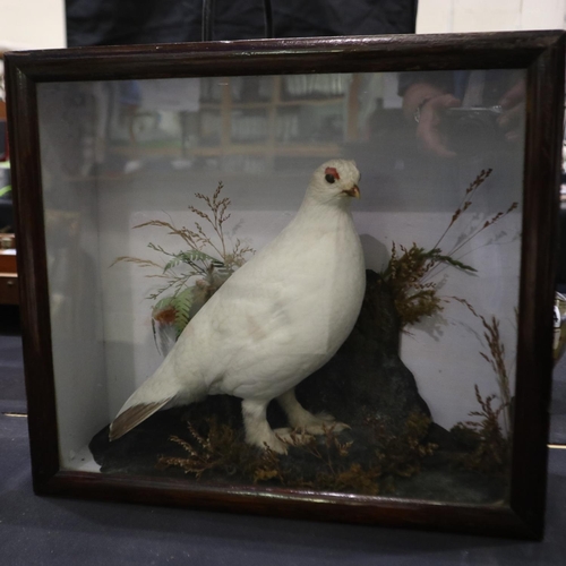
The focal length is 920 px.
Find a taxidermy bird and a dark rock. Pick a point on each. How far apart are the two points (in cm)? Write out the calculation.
Taxidermy bird: at (271, 320), depth ≈ 77.6 cm
Dark rock: at (351, 403), depth ≈ 80.4 cm
Gap across the image ≈ 10.2 cm
Depth gap = 80.4 − 77.6 = 2.8 cm
Straight-line distance = √(gap across the image² + depth gap²) = √(10.2² + 2.8²) = 10.6 cm
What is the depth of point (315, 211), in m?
0.78
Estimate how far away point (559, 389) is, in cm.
105.2
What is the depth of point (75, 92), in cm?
78.7
